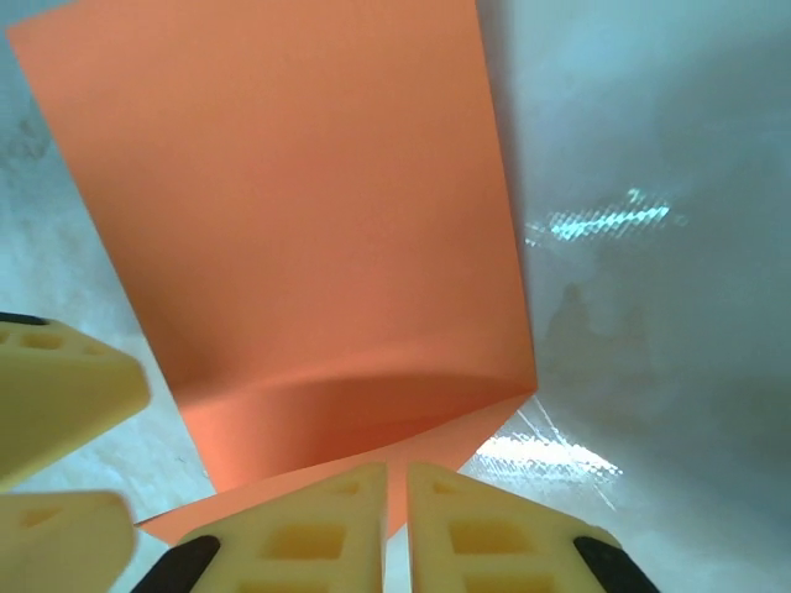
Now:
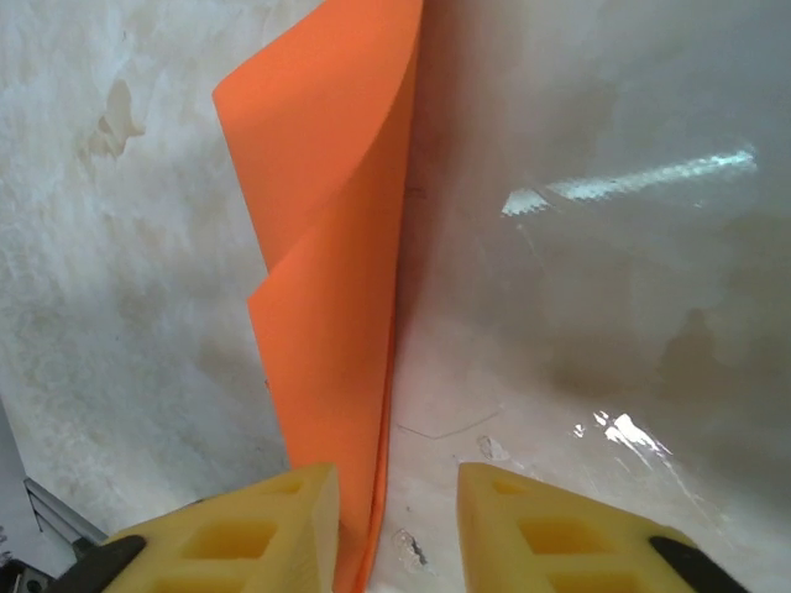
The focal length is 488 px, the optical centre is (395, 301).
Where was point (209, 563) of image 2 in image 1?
on the gripper
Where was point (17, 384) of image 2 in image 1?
out of view
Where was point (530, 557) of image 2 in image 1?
on the gripper
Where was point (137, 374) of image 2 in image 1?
hidden
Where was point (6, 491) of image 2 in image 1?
out of view
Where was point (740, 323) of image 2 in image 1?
[607, 294]
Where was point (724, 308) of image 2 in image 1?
[593, 282]
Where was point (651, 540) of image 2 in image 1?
on the gripper
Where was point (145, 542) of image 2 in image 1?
on the gripper
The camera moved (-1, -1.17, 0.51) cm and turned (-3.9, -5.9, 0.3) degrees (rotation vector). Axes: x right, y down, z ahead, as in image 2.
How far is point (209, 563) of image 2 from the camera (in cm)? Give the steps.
In image 1: it moves with the camera, so can't triangulate
Estimated depth ≈ 5.8 cm
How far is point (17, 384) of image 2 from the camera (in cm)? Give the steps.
In image 1: out of view, so can't triangulate
Estimated depth ≈ 49.1 cm
